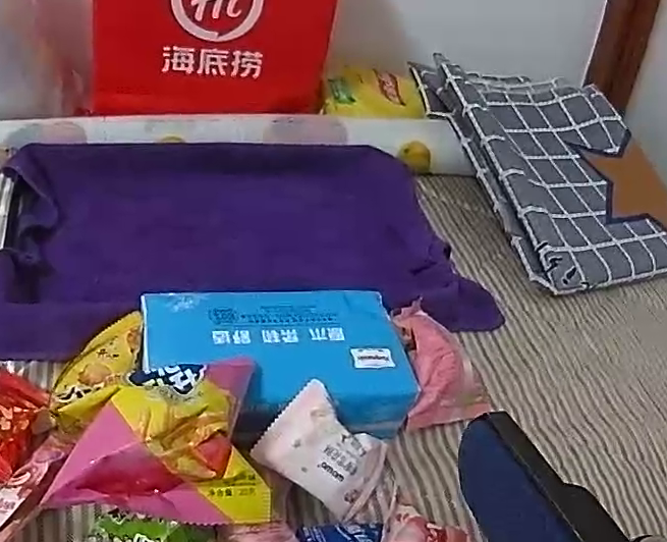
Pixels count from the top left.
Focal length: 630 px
Q1. please estimate depth for point <288, 499>
Roughly is fine.
A1. 35cm

Q2. Can you tell how far point <341, 415> is from the camera? Roughly is fine.
A2. 36cm

Q3. Need depth of point <70, 153> from the camera. Roughly is fine.
A3. 50cm

Q4. Compare point <222, 482> with point <492, 326>: which one is closer to the camera?
A4. point <222, 482>

Q5. What's the depth to point <549, 332>? Roughly is fine.
A5. 51cm

